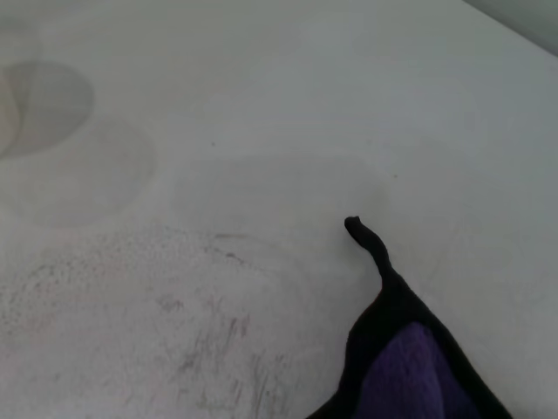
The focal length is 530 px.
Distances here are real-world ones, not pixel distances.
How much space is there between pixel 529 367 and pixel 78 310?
17.0 centimetres

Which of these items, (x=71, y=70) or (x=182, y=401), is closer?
(x=182, y=401)

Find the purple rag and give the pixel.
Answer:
(410, 367)

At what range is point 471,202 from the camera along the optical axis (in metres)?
0.23

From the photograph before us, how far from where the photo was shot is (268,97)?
0.876ft

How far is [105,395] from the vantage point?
0.611 feet

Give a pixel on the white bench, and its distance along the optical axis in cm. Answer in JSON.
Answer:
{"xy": [288, 96], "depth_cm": 26.8}

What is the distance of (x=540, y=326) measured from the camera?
0.20 metres

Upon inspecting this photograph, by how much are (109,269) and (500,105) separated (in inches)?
7.94

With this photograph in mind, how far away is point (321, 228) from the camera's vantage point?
225 mm

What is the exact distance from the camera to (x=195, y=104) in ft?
0.86

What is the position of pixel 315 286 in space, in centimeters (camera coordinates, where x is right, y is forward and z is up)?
(1.2, 21.0, -3.0)

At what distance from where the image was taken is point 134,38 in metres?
0.29

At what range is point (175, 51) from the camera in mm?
284

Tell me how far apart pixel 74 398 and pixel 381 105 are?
187mm

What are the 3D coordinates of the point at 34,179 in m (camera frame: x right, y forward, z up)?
(-0.111, 0.237, 0.014)

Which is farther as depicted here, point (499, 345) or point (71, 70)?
point (71, 70)

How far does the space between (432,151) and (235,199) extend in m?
0.10
